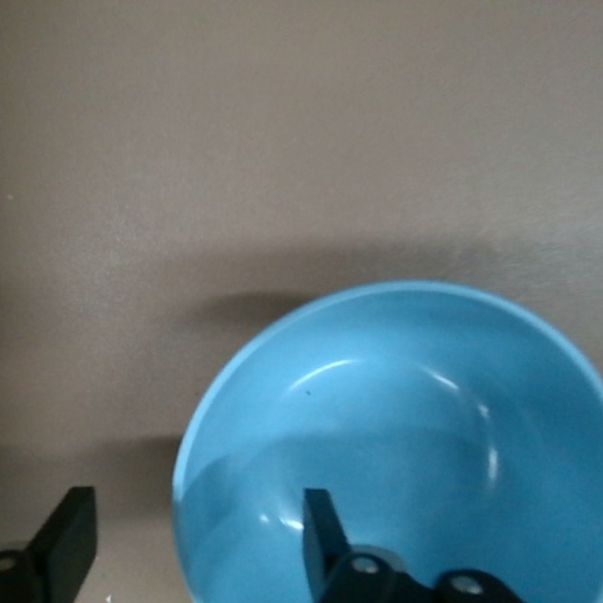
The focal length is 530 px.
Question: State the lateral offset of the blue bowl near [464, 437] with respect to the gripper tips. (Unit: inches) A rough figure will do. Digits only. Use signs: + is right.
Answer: +4

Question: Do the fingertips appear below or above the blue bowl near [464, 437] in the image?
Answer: below

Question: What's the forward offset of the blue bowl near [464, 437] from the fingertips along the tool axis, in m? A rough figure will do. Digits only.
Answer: 0.03

